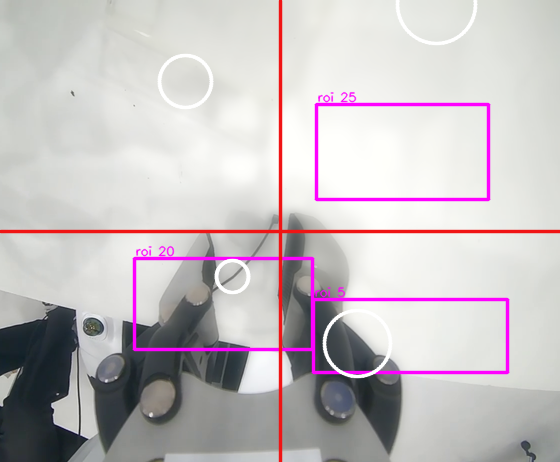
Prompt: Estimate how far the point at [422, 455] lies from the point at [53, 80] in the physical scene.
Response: Estimated: 237.3 centimetres.

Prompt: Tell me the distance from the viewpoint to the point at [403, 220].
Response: 15.6 centimetres from the camera.

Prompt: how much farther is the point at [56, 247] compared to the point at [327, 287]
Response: 6.3 centimetres more distance.

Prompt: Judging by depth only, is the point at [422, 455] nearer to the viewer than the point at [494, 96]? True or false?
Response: False

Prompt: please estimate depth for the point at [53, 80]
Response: Approximately 10.9 centimetres.

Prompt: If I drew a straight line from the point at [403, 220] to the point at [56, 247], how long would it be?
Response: ~23.3 centimetres

